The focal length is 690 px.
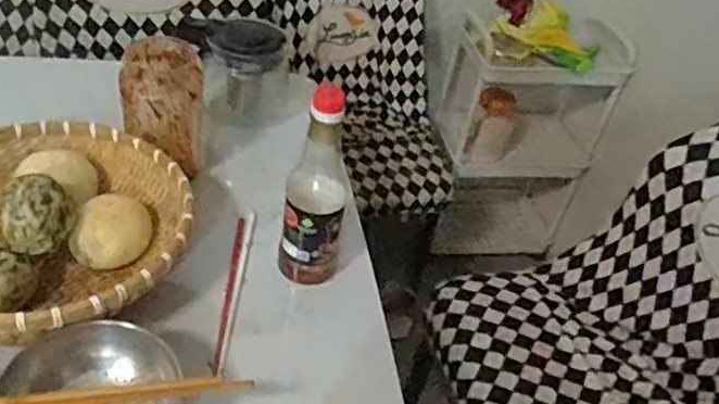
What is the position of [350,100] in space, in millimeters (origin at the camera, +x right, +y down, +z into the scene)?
(-23, -241, 1629)

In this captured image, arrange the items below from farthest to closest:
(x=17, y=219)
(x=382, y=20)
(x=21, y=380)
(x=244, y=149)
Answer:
(x=382, y=20), (x=244, y=149), (x=17, y=219), (x=21, y=380)

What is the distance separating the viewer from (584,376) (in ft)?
3.639

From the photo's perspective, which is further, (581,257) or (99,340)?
(581,257)

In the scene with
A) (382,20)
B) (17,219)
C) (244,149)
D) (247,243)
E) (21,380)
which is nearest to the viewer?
(21,380)

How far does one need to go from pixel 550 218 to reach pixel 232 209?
1.289m

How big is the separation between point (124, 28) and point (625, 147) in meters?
1.167

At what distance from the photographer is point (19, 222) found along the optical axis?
2.203ft

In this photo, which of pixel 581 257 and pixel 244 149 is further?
pixel 581 257

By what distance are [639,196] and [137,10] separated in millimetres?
980

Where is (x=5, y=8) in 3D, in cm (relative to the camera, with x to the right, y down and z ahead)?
(-69.5, -38.1, 129.9)

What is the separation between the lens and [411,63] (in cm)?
160.6

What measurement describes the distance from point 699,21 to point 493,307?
0.741 metres

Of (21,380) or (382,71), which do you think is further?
(382,71)

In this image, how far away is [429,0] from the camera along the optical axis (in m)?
1.575

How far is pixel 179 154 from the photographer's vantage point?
84.6cm

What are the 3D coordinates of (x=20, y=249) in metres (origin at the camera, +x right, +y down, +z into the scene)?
(-0.348, 0.049, 0.685)

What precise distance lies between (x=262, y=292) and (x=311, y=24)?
2.929 feet

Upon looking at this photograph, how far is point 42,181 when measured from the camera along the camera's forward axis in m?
0.704

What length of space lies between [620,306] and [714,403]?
0.193 meters

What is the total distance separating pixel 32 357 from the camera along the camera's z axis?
58.4 centimetres

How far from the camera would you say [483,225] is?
2.067m

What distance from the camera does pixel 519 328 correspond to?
3.847ft
